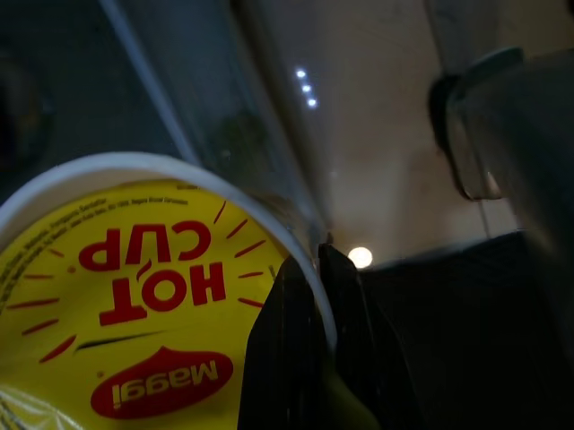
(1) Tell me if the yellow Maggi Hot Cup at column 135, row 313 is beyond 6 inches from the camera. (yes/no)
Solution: No.
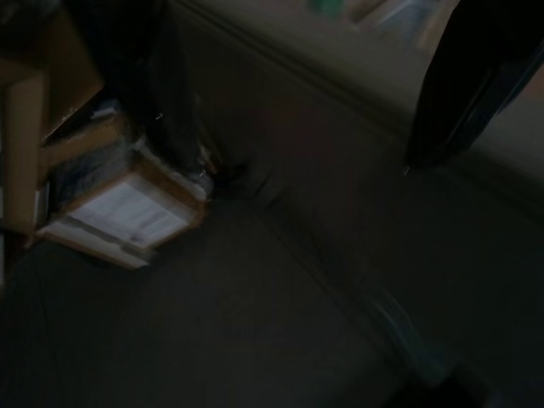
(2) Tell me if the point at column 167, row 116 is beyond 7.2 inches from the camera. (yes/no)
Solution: No.
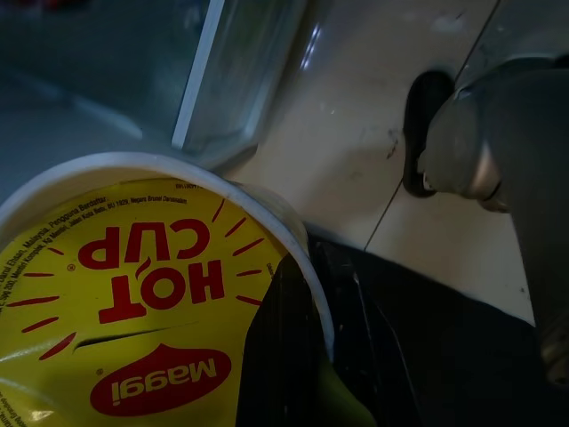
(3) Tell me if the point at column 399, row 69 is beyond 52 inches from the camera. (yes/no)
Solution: No.
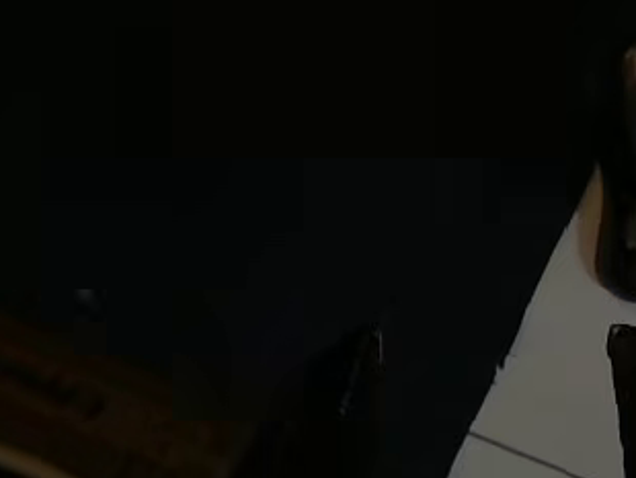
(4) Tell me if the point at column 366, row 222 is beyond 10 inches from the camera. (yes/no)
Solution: Yes.
